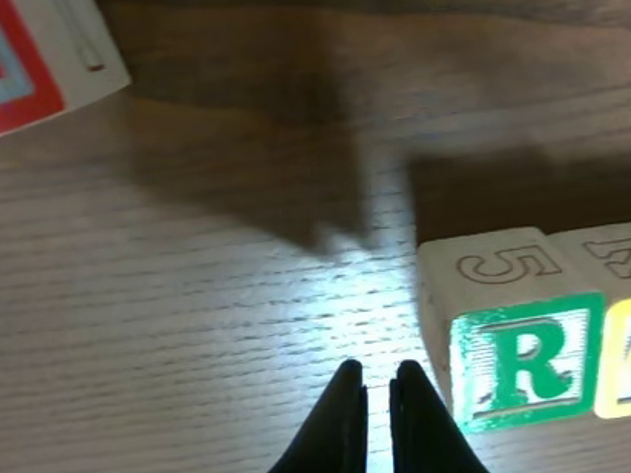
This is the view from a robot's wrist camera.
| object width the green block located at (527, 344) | 30 millimetres. |
